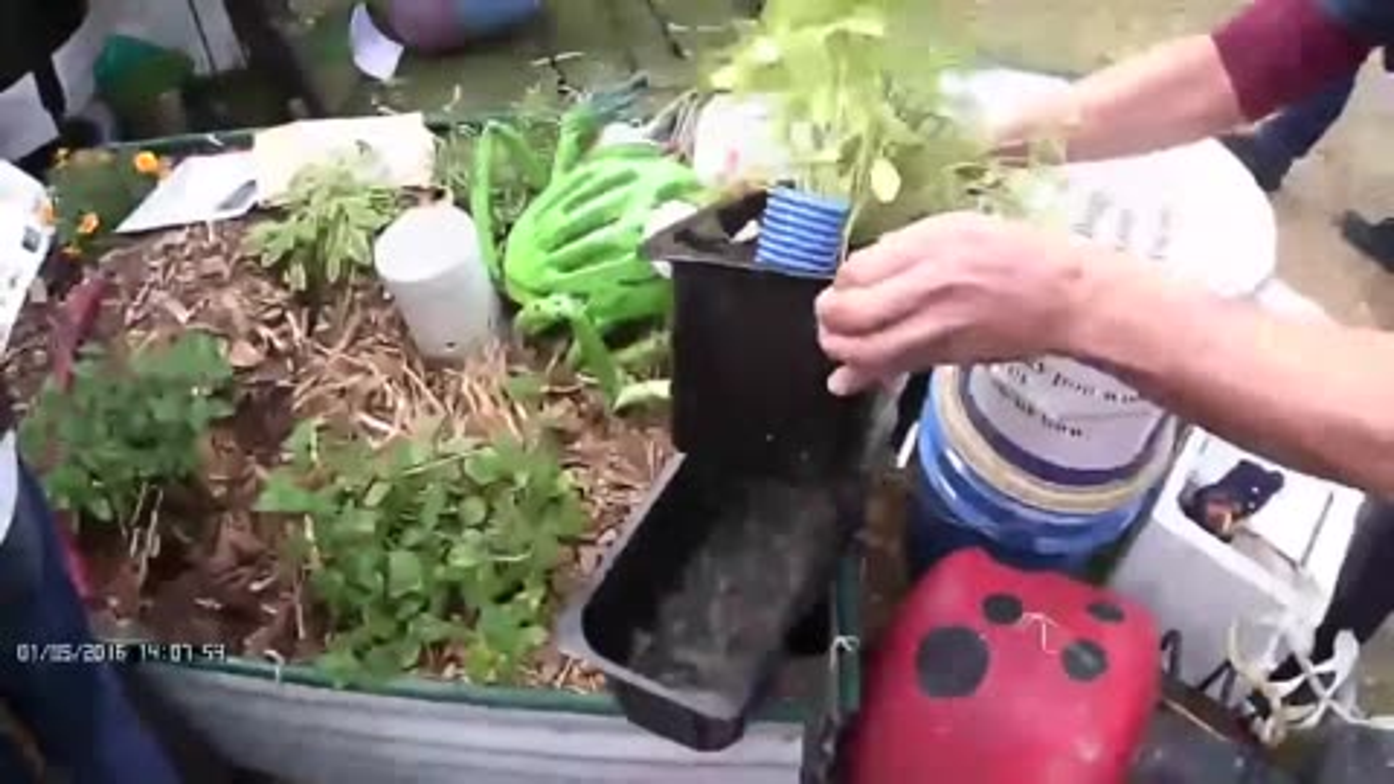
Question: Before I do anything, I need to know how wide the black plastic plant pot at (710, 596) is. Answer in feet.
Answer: 0.5

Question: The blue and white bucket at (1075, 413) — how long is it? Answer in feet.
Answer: 1.2

